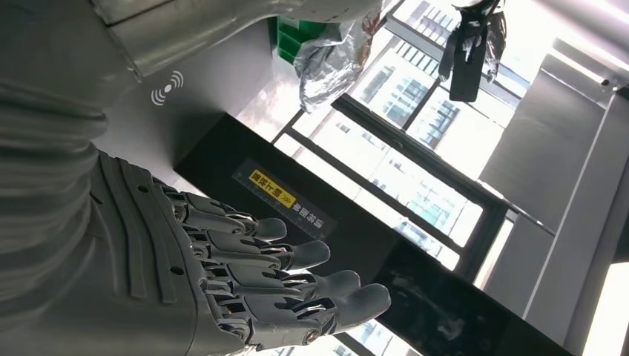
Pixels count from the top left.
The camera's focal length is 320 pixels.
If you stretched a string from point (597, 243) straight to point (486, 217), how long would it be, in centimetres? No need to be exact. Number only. 76
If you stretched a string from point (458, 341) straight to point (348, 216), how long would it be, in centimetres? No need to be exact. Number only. 26
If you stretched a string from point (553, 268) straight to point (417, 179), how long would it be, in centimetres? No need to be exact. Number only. 113
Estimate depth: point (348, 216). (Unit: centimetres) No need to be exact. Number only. 55
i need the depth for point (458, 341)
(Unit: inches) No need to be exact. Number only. 20
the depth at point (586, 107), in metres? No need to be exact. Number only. 2.83
